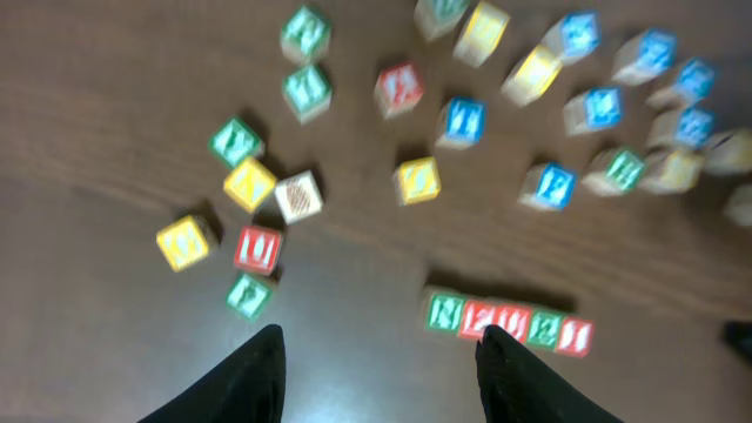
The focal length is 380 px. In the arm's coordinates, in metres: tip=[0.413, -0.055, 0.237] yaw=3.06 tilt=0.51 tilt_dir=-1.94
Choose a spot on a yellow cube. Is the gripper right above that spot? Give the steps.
Yellow cube: at (416, 175)
Spot straight below the gripper: (334, 257)
Gap right in the picture: about 0.066 m
Gap up in the picture: about 0.070 m
Picture right, in the arm's axes = (cos(yaw), sin(yaw)) = (cos(3.06), sin(3.06)) = (-0.997, 0.082)
Picture up, in the arm's axes = (-sin(yaw), cos(yaw)) = (-0.082, -0.997)
Move = gap right * picture right + gap up * picture up = 0.066 * (-0.997, 0.082) + 0.070 * (-0.082, -0.997) = (-0.072, -0.064) m
New position = tip + move = (0.413, -0.055) + (-0.072, -0.064) = (0.341, -0.119) m
Distance to move = sqrt((-0.072)^2 + (-0.064)^2) = 0.096 m
Lined up (within 0.02 m)? 0.096 >= 0.02, so no
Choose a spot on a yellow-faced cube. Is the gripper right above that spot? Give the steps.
Yellow-faced cube: at (186, 240)
Spot straight below the gripper: (334, 257)
Gap right in the picture: about -0.115 m
Gap up in the picture: about 0.016 m
Picture right, in the arm's axes = (cos(yaw), sin(yaw)) = (cos(3.06), sin(3.06)) = (-0.997, 0.082)
Picture up, in the arm's axes = (-sin(yaw), cos(yaw)) = (-0.082, -0.997)
Move = gap right * picture right + gap up * picture up = -0.115 * (-0.997, 0.082) + 0.016 * (-0.082, -0.997) = (0.113, -0.025) m
New position = tip + move = (0.413, -0.055) + (0.113, -0.025) = (0.526, -0.080) m
Distance to move = sqrt(0.113^2 + (-0.025)^2) = 0.116 m
Lined up (within 0.02 m)? 0.116 >= 0.02, so no
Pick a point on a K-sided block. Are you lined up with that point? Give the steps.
K-sided block: at (463, 113)
Spot straight below the gripper: (334, 257)
Gap right in the picture: about 0.105 m
Gap up in the picture: about 0.123 m
Picture right, in the arm's axes = (cos(yaw), sin(yaw)) = (cos(3.06), sin(3.06)) = (-0.997, 0.082)
Picture up, in the arm's axes = (-sin(yaw), cos(yaw)) = (-0.082, -0.997)
Move = gap right * picture right + gap up * picture up = 0.105 * (-0.997, 0.082) + 0.123 * (-0.082, -0.997) = (-0.115, -0.114) m
New position = tip + move = (0.413, -0.055) + (-0.115, -0.114) = (0.298, -0.169) m
Distance to move = sqrt((-0.115)^2 + (-0.114)^2) = 0.162 m
Lined up (within 0.02 m)? 0.162 >= 0.02, so no
